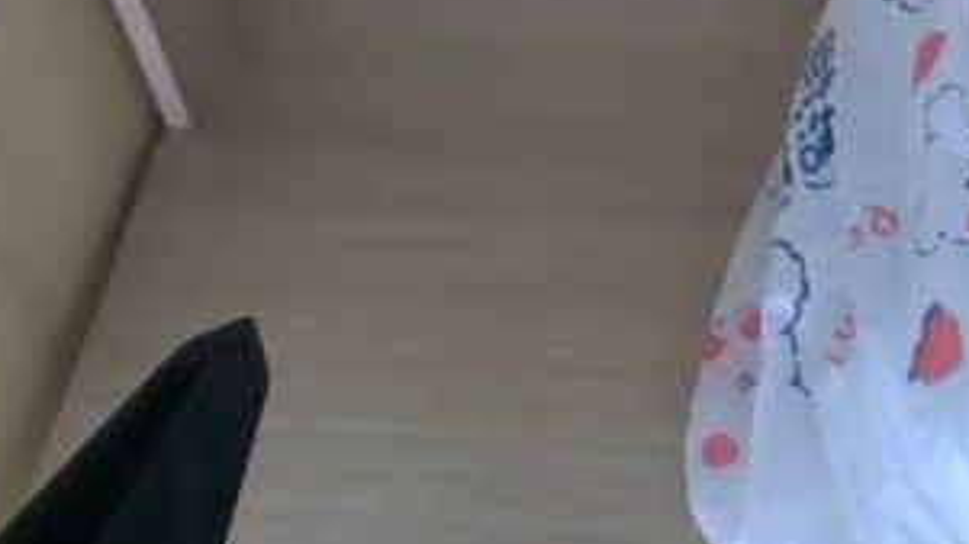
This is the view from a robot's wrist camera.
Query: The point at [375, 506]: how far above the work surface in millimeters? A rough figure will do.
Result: It's 0 mm up.
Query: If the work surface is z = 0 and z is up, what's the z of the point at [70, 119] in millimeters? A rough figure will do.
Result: Its height is 60 mm.
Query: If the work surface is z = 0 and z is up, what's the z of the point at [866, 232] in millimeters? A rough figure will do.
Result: It's 115 mm up.
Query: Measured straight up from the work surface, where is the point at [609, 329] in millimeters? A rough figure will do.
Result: Its height is 0 mm.
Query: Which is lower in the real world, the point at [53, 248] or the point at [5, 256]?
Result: The point at [53, 248] is lower.
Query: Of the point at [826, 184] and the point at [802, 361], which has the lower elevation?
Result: It's the point at [802, 361].
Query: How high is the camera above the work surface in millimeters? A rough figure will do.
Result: It's 429 mm up.
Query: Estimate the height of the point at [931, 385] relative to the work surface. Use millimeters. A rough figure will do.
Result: It's 120 mm up.
